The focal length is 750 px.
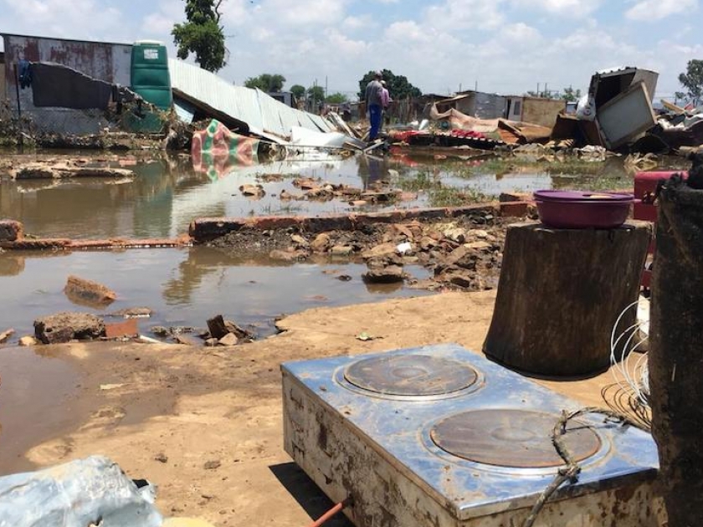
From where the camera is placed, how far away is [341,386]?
267 cm

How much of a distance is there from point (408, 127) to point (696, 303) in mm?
32072

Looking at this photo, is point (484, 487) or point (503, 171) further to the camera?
point (503, 171)

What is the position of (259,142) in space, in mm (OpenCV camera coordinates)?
(-2615, -3423, 21371)

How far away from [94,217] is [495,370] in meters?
7.55

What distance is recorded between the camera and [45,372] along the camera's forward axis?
4.12 m

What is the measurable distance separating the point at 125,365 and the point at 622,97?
66.9ft

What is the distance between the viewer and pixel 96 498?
6.51 ft

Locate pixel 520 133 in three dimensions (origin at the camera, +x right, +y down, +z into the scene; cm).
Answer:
(578, -446, 2585)

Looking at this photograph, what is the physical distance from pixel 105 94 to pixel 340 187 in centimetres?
1230

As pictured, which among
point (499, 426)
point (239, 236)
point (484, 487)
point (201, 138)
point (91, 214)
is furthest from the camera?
point (201, 138)

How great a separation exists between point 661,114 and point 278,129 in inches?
535

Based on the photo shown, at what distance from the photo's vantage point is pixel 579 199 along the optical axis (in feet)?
12.7

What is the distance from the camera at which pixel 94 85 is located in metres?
21.3

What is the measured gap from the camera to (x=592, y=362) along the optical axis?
403 cm

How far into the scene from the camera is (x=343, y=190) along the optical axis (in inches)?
461

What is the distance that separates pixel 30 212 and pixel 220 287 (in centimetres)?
474

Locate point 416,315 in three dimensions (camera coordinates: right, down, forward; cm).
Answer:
(45, 36, 521)

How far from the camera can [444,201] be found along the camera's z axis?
10369 mm

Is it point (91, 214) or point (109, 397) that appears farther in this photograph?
point (91, 214)

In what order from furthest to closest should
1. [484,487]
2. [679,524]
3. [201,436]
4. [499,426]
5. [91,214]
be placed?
[91,214] → [201,436] → [499,426] → [484,487] → [679,524]

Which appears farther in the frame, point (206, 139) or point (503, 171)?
point (206, 139)

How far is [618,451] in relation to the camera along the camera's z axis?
87.4 inches
